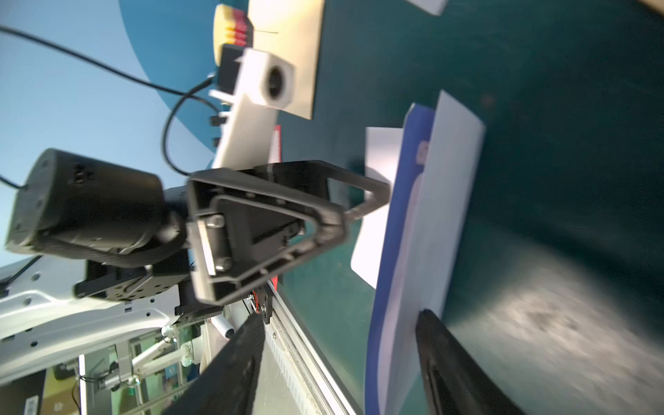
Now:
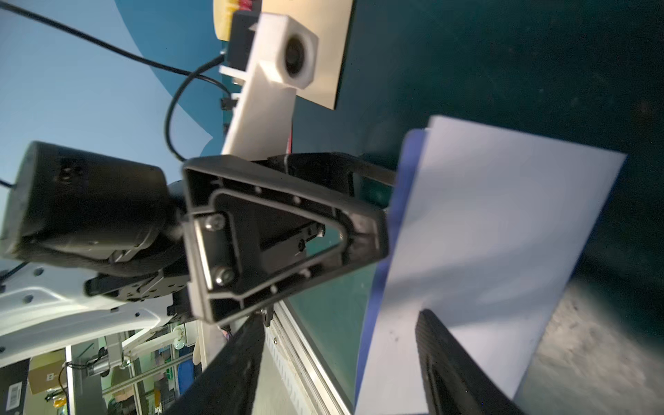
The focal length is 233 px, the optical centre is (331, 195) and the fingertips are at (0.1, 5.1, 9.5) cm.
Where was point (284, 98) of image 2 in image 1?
[267, 117]
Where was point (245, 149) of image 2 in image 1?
[235, 161]
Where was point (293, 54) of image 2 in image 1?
[274, 80]
